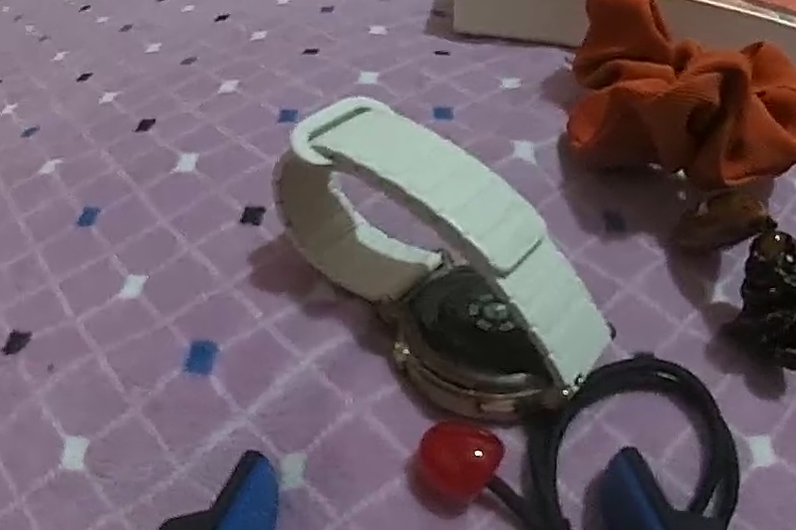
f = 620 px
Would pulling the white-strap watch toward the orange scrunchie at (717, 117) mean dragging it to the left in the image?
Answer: No
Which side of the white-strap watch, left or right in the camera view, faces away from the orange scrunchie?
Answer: Left
